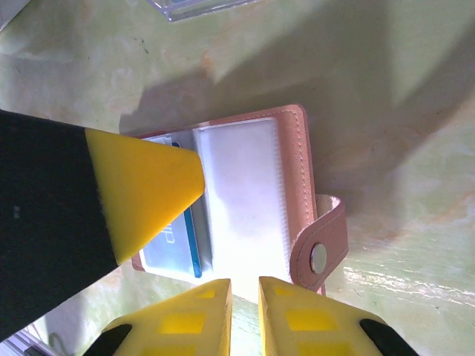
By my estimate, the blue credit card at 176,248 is 186 millimetres from the camera.
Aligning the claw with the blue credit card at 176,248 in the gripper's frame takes 43 millimetres to the left and 47 millimetres down.
